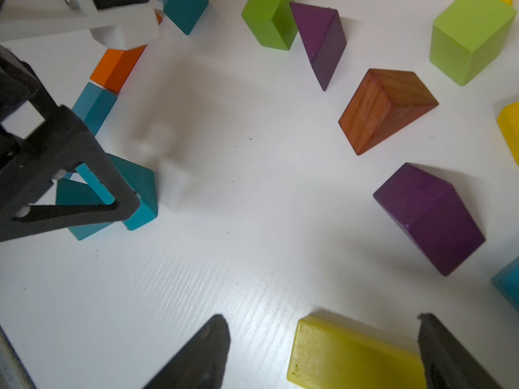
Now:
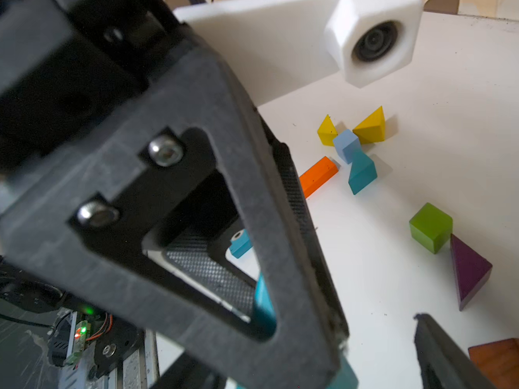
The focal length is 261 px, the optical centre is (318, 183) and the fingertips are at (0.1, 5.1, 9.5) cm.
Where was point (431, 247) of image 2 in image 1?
[281, 40]
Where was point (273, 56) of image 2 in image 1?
out of view
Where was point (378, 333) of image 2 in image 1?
[246, 161]
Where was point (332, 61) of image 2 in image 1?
out of view
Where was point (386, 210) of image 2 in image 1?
[227, 33]
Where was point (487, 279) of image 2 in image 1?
[343, 42]
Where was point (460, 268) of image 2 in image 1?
[304, 34]
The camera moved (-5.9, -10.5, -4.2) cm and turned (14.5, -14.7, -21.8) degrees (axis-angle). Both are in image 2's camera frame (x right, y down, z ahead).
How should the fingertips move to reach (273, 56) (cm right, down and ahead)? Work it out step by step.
Same point in image 1: out of view, so can't triangulate
Depth by eye: about 9.7 cm
Right of the camera: about -1.7 cm
Down from the camera: about -4.4 cm
From the fingertips = (right, down, depth) - fingertips = (-1.7, -4.4, 9.7) - (0.1, 5.1, 9.5) = (-1.8, -9.5, 0.2) cm
Is that point where the fingertips would close? no
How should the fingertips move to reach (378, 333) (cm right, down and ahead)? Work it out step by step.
Same point in image 1: (246, 161)
Lens distortion: small, but non-square pixels can throw off triangulation
Depth by eye: about 24.3 cm
Right of the camera: about 5.6 cm
Down from the camera: about 13.2 cm
From the fingertips = (right, down, depth) - fingertips = (5.6, 13.2, 24.3) - (0.1, 5.1, 9.5) = (5.5, 8.1, 14.8) cm
Is that point where the fingertips would close? no
